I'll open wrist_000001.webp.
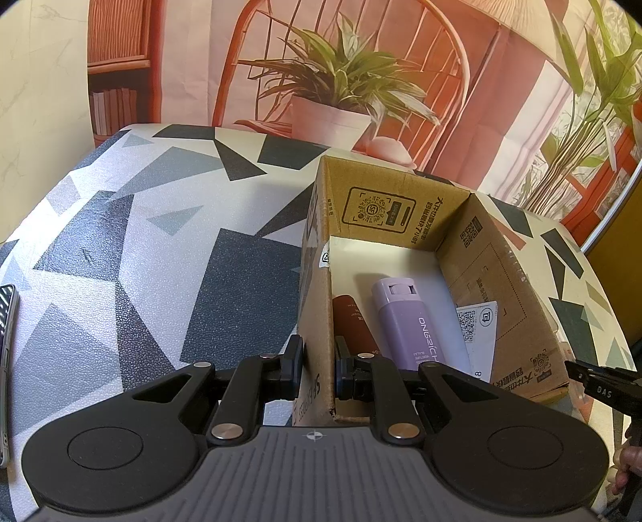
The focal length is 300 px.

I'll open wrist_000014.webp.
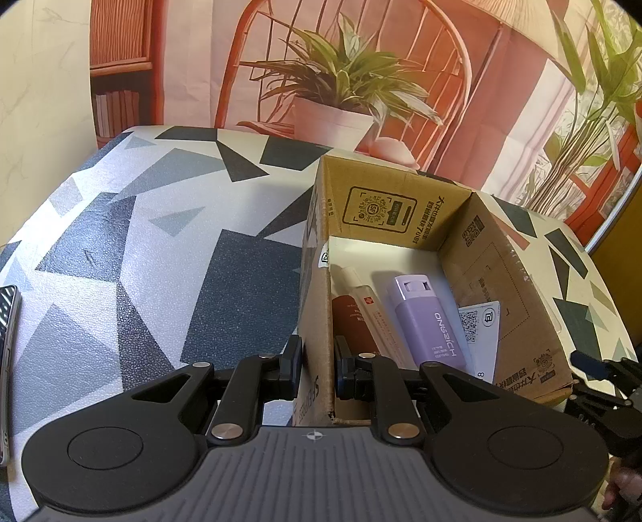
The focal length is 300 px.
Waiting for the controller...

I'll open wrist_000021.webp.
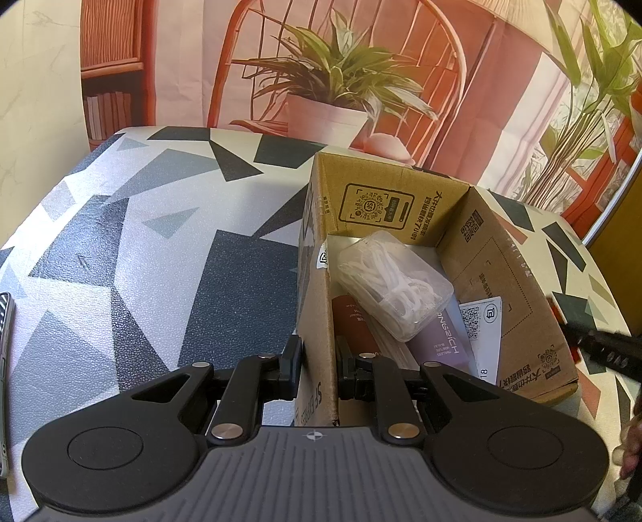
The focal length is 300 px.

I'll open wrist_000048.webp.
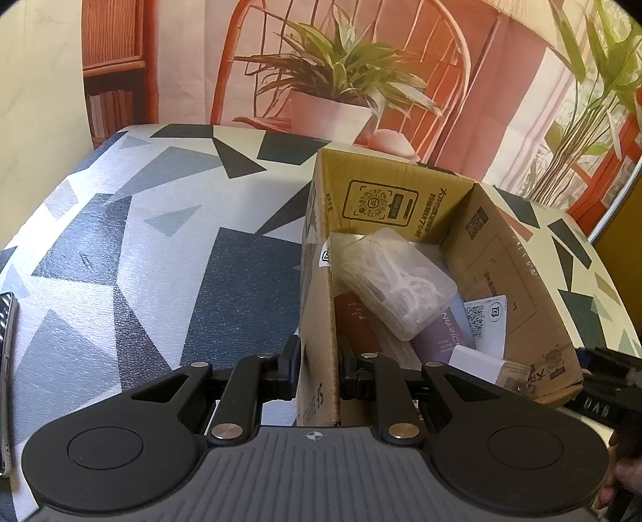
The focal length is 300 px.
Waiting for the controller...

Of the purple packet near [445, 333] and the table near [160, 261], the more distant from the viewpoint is the table.
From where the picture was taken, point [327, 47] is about 35.4cm away.
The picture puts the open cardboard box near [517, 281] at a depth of 18.4cm.
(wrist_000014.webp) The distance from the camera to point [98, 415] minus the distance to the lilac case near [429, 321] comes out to -17.3cm.
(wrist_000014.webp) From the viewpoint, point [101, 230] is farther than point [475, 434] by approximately 19.3cm.
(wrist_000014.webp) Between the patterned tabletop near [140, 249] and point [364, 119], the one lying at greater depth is point [364, 119].
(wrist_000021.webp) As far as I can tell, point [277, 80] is 39.8cm from the camera.
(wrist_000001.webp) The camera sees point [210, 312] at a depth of 21.5cm.
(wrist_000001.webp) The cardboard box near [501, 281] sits 18.8cm from the camera.
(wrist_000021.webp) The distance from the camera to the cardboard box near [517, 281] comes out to 19.4cm.
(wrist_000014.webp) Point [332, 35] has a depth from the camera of 34.4cm.
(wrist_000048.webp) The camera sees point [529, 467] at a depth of 3.6cm.
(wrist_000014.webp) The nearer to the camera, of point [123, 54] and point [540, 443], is point [540, 443].
